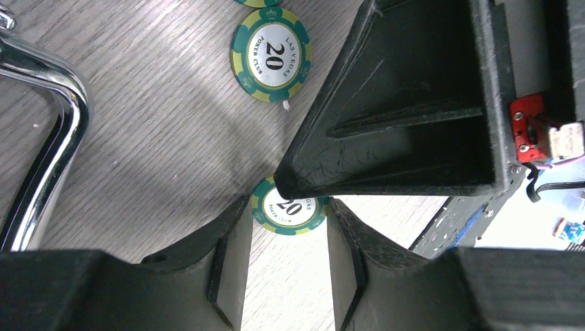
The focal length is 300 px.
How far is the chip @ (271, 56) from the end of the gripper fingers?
0.069m
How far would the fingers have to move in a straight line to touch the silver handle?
0.107m
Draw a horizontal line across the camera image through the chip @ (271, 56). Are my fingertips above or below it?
below
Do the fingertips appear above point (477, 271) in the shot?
yes
